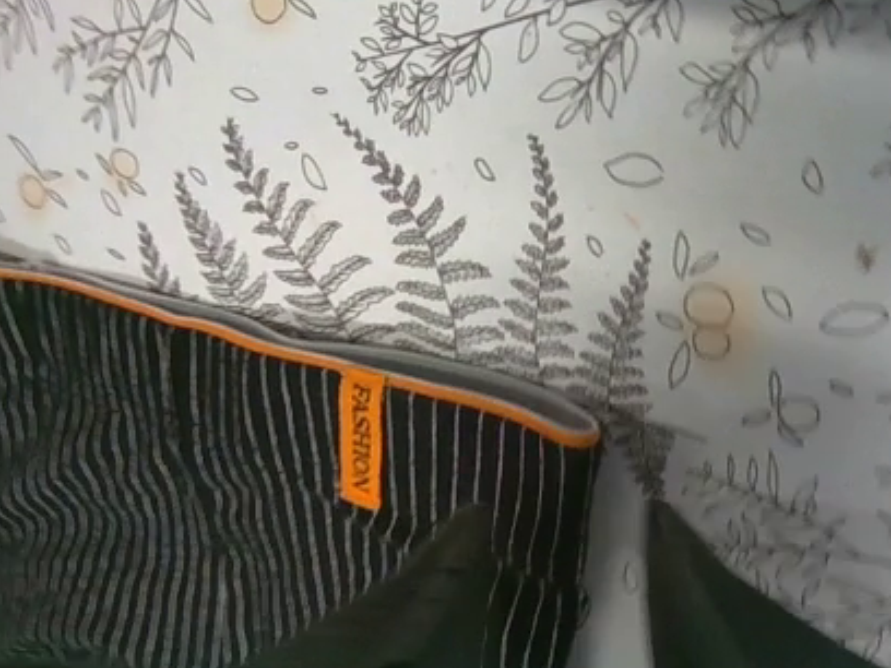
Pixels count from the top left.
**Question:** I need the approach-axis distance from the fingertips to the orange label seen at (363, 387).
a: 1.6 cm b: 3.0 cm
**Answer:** b

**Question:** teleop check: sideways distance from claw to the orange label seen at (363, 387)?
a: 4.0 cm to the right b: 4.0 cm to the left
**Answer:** b

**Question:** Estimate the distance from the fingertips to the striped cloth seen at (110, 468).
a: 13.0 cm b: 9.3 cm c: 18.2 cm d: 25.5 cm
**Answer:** a

